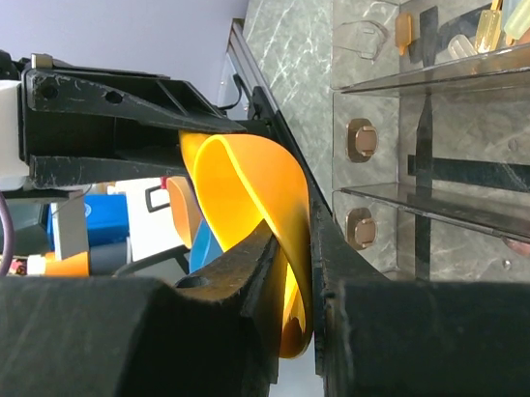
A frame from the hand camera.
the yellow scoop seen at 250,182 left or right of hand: left
